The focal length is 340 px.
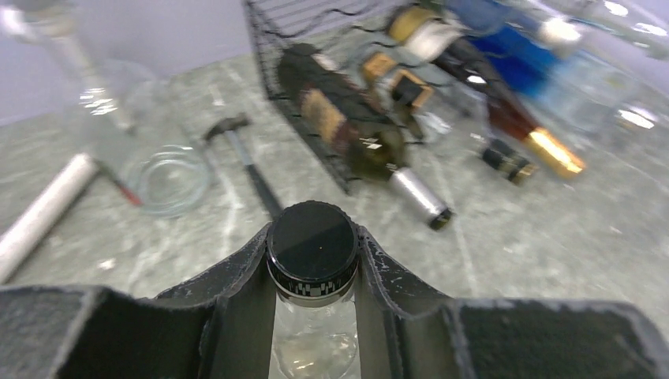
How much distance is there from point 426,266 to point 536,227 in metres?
0.142

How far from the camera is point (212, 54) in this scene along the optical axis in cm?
52.7

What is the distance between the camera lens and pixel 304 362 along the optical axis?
0.308 m

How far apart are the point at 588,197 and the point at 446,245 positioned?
19.8 centimetres

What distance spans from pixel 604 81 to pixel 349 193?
33.9 centimetres

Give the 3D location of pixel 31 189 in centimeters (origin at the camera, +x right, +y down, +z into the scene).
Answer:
(-36.5, -0.3, 40.6)

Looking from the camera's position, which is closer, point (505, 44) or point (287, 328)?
point (287, 328)

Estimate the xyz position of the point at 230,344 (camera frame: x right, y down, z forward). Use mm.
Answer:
(-21, 31, 69)

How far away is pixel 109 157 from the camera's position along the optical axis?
0.294m

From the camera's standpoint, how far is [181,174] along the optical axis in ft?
1.160

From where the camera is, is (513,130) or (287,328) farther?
(513,130)

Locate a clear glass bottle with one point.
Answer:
(312, 351)

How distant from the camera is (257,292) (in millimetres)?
92

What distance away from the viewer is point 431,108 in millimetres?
387

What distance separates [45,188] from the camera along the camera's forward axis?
40.6 cm

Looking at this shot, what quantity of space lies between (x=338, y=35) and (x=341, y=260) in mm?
505

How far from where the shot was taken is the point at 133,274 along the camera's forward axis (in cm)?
35.3

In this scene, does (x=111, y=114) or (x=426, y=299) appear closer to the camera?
(x=426, y=299)
